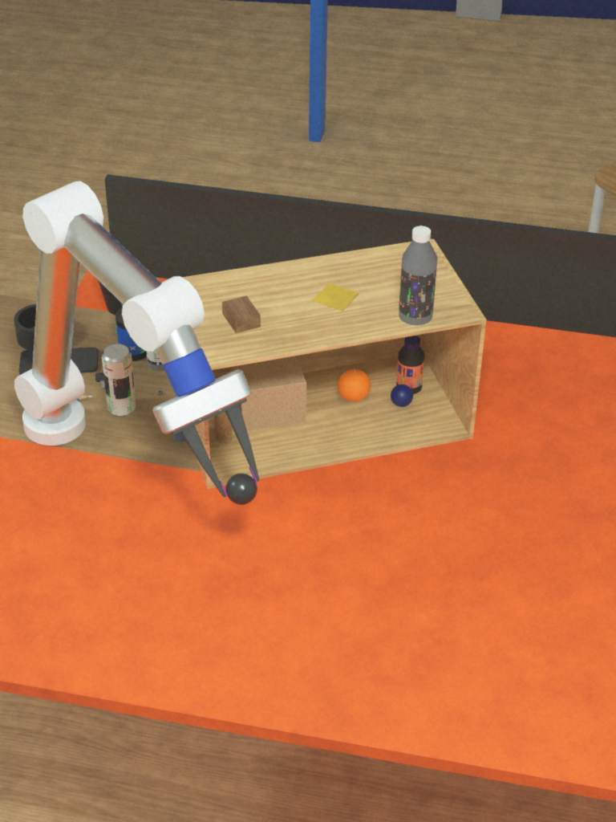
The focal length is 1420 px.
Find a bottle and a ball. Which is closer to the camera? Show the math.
Bottle: at (418, 279), depth ≈ 234.4 cm
Ball: at (401, 395), depth ≈ 261.7 cm
Compare the depths: 234.4 < 261.7
Closer: bottle
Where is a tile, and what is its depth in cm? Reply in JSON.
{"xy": [335, 296], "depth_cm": 246.3}
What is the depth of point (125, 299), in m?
2.16
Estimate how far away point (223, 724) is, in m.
2.11
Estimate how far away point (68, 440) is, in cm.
256.3
